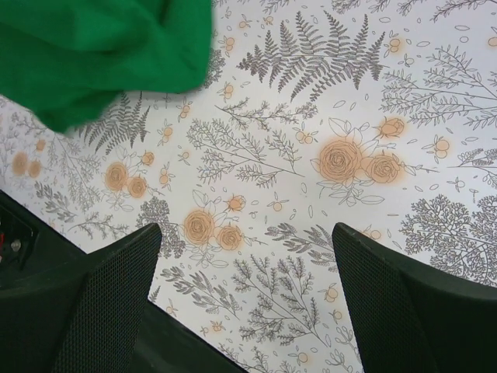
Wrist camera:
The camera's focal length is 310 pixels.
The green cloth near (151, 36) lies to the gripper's left.
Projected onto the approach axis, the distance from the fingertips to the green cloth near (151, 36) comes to 252 millimetres.
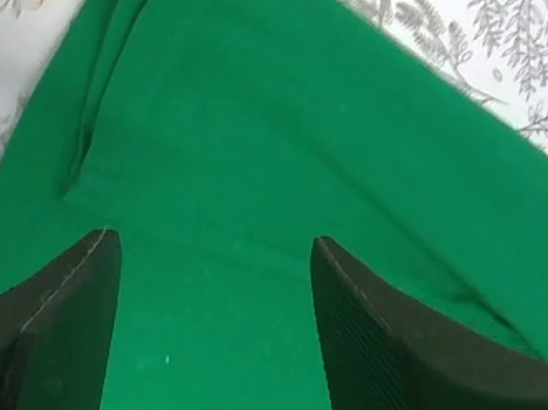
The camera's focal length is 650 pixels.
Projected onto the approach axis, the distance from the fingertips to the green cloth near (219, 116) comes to 80 millimetres.
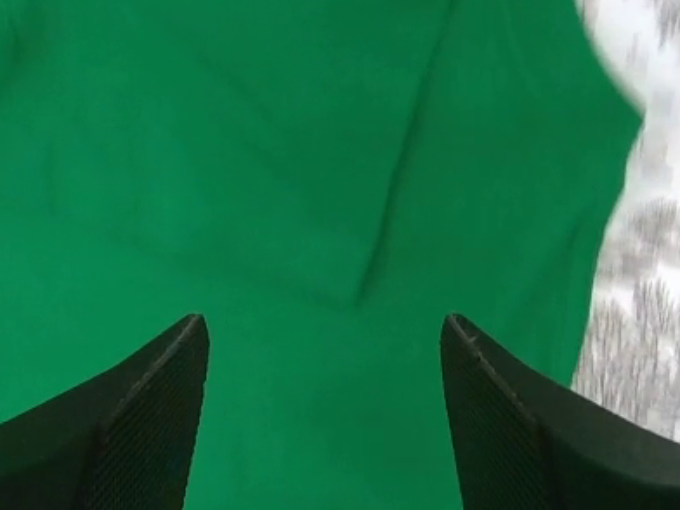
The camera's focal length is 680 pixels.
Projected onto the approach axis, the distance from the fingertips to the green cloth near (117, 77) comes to 129 millimetres.
